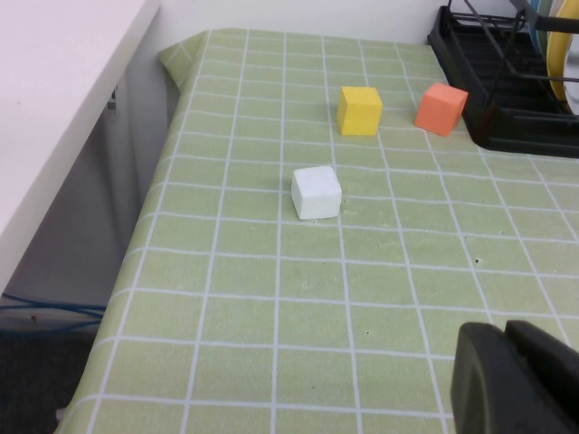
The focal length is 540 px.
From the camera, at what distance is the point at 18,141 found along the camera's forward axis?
17.53 inches

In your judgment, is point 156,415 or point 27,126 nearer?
point 156,415

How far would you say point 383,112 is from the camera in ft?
2.027

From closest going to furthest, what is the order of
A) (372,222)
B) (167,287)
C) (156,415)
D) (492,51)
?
(156,415), (167,287), (372,222), (492,51)

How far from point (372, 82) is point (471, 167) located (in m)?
0.196

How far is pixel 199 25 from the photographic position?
0.794 m

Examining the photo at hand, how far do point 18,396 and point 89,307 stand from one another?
26.1cm

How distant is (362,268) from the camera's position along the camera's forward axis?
16.49 inches

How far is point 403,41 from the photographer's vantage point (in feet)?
2.640

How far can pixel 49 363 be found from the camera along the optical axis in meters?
1.326

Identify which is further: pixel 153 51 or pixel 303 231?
pixel 153 51

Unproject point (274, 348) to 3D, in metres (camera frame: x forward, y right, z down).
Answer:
(0.356, -0.008, 0.081)

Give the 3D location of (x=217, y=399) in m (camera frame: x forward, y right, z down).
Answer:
(0.326, -0.041, 0.104)

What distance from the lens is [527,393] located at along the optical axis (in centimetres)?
8.2

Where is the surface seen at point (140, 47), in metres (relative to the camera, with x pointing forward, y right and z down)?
(0.826, -0.219, -0.266)

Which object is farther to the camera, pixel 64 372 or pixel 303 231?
pixel 64 372

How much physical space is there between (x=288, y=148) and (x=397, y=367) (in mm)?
265

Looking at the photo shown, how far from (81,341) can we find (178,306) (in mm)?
1117

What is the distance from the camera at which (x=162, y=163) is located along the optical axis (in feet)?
1.680

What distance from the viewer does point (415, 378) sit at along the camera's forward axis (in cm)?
34.6

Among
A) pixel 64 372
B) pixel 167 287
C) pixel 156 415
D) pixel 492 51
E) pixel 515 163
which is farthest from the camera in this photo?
pixel 64 372

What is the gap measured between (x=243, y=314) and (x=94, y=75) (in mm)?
311

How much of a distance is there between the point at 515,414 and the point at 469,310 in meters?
0.334
